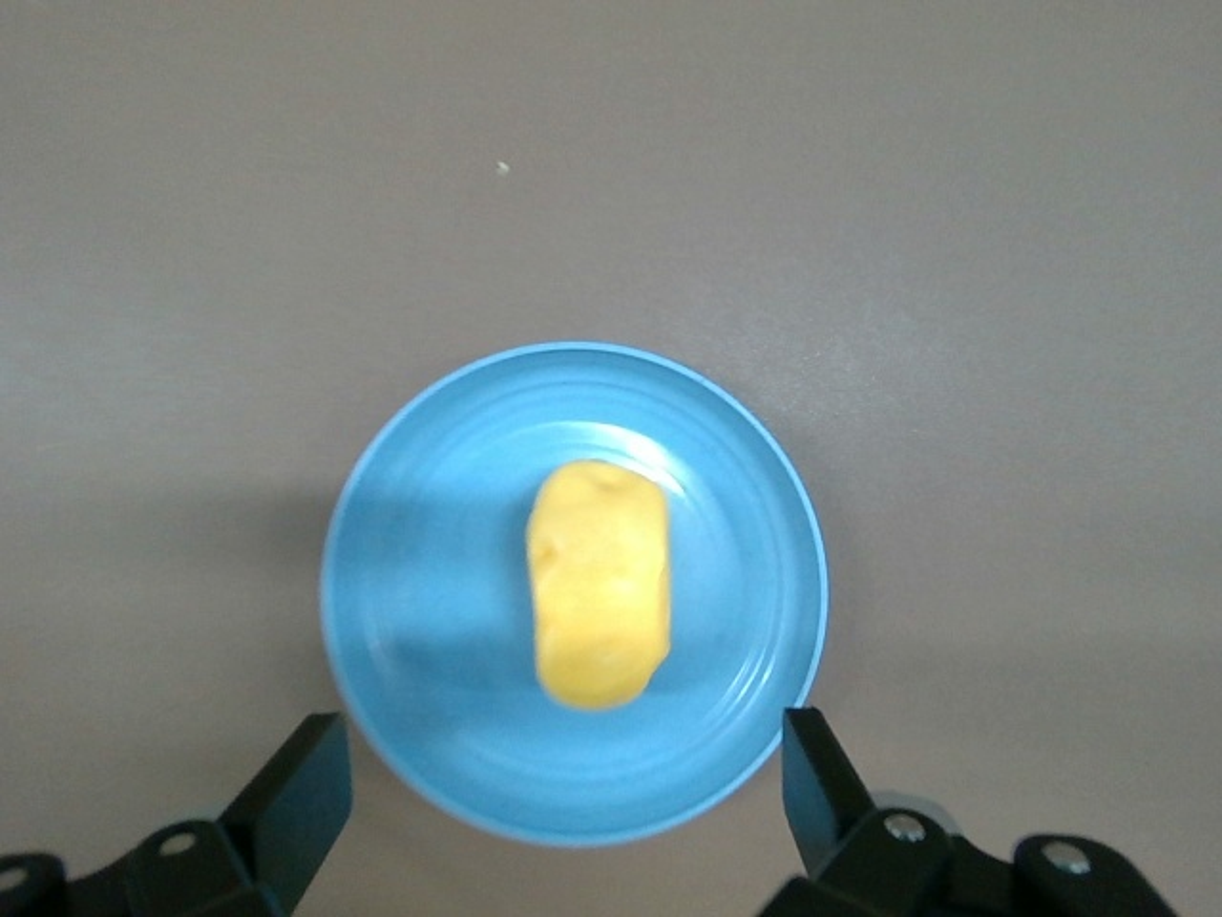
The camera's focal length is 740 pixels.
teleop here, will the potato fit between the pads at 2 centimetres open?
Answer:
No.
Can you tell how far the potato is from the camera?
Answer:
Approximately 25.1 centimetres.
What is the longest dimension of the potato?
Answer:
Approximately 8.9 centimetres.
